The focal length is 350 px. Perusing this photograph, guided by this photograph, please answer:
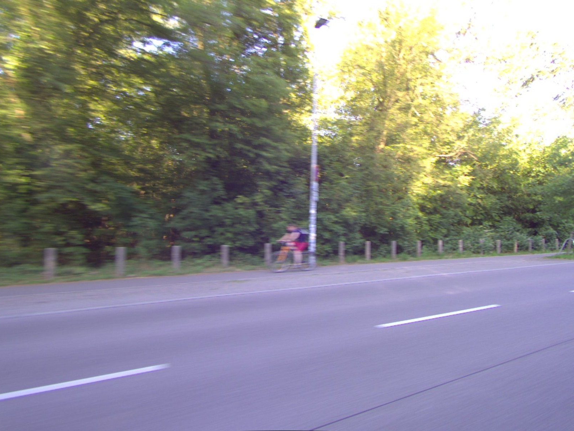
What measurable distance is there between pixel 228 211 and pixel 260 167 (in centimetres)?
326

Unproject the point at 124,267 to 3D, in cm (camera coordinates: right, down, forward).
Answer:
(-503, 155, 1092)

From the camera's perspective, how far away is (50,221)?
1327cm

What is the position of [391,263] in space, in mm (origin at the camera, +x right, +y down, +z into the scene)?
(3901, 1698, 13122)

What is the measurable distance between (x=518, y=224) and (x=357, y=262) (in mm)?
16497

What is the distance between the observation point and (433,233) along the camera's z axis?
18460 mm

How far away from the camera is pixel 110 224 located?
15.9 m

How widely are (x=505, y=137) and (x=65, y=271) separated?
970 inches

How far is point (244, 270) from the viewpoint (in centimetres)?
1078

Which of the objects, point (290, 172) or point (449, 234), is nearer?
point (290, 172)

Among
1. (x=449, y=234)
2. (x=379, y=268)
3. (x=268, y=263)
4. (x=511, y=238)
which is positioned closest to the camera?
(x=379, y=268)

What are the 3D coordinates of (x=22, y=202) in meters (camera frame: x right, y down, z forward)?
(-8.14, -0.39, 10.89)

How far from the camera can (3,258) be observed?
10817 mm

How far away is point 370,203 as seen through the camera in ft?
49.2

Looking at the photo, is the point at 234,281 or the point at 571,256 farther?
the point at 571,256

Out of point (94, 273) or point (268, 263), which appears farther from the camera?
point (268, 263)

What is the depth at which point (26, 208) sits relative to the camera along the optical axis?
11.3 meters

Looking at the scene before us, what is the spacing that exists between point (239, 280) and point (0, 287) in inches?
210

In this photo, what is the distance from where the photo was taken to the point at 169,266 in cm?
1190

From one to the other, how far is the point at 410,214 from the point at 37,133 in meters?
14.7

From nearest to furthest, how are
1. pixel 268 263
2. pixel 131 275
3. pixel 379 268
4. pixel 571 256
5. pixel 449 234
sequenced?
pixel 131 275
pixel 379 268
pixel 268 263
pixel 571 256
pixel 449 234

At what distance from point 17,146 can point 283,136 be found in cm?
842

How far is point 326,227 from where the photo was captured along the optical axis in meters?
14.8
